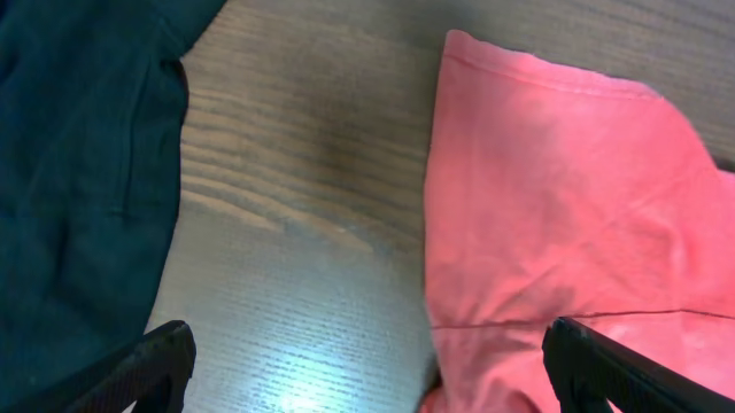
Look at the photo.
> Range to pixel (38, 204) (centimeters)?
Maybe 23.0 centimeters.
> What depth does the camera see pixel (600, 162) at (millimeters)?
The depth is 247 millimeters.
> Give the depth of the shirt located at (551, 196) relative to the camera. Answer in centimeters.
About 24.5 centimeters.
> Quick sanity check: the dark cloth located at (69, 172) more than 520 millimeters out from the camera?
No
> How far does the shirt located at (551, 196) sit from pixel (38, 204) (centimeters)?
The distance is about 32.7 centimeters.
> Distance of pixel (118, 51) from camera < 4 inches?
No
